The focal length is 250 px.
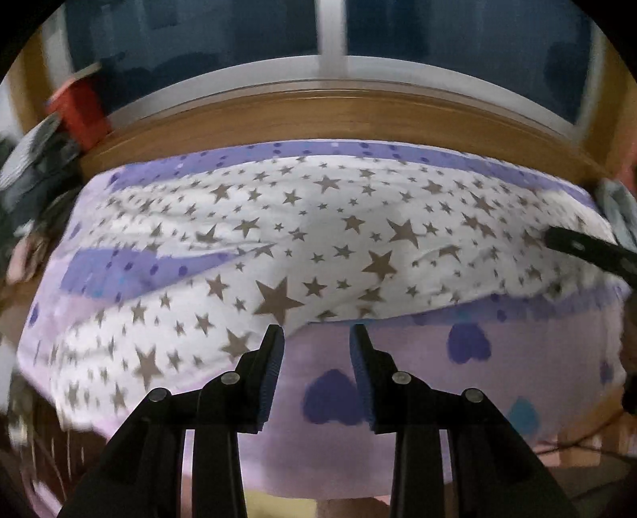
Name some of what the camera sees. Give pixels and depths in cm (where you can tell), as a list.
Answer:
- purple dotted sheet (358, 152): 32.1 cm
- pale garment (618, 207)
- wooden ledge (338, 118): 32.2 cm

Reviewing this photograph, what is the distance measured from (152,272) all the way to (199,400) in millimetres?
202

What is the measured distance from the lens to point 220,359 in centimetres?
16.0

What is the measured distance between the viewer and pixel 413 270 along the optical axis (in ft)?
0.644

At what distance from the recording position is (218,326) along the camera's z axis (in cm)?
17.4

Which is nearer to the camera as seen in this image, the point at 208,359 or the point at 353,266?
the point at 208,359

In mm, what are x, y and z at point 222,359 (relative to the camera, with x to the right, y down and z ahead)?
(-71, 73, 160)

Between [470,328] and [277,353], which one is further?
[470,328]

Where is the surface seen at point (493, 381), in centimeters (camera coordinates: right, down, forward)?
(13.4, 9.1, 13.5)

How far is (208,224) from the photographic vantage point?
0.247 m

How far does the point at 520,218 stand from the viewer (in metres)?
0.234

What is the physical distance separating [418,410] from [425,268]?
15.8cm

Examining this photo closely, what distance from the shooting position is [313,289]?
19.1 cm

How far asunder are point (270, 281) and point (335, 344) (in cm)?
7.1

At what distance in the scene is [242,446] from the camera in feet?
0.399

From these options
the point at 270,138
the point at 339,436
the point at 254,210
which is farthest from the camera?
the point at 270,138

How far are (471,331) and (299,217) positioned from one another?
0.624 ft

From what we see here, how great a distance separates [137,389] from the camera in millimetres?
137
